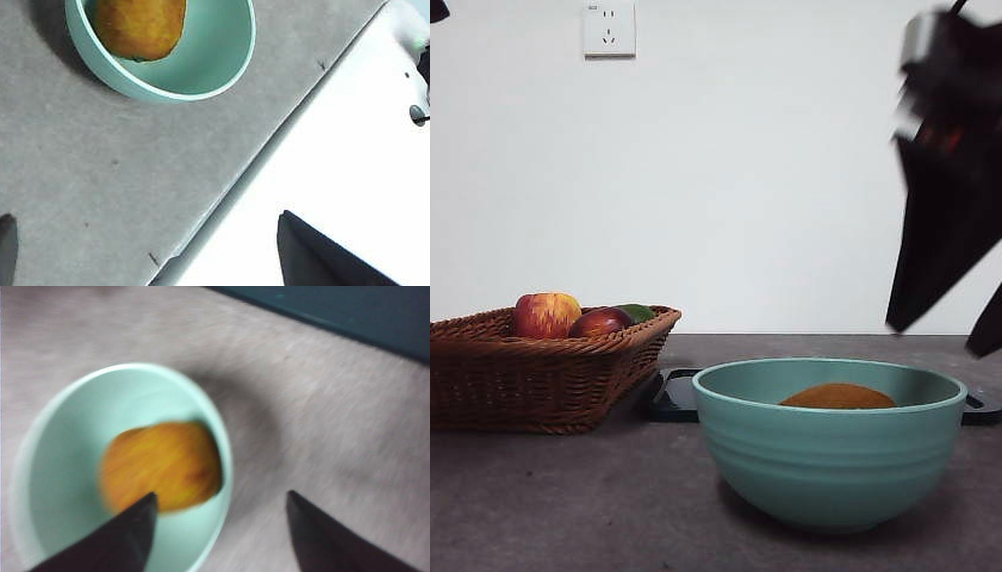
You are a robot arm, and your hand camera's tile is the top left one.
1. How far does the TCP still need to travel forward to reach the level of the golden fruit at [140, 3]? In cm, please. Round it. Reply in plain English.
The golden fruit at [140, 3] lies ahead of the gripper tips, along the gripper axis, by 21 centimeters.
